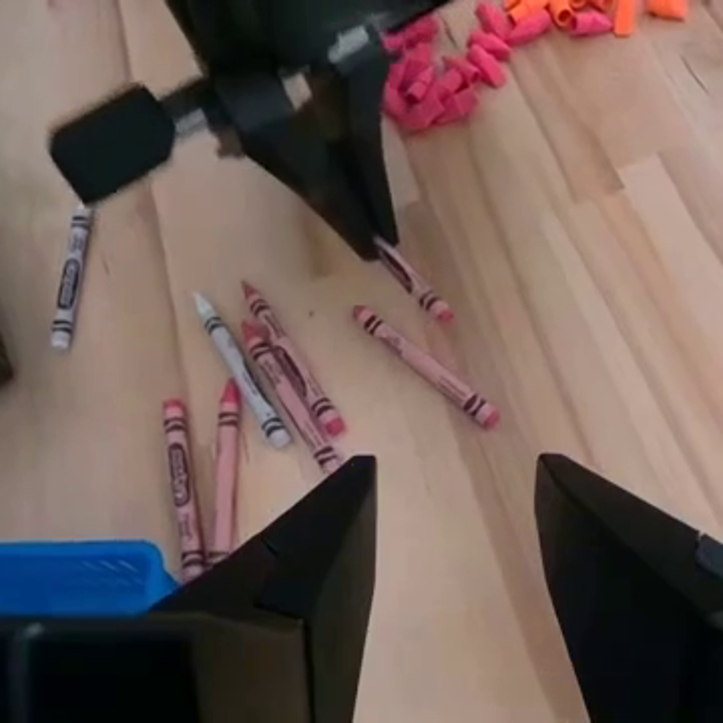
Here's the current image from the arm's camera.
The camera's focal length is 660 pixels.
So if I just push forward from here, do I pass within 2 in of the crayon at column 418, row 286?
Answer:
Yes
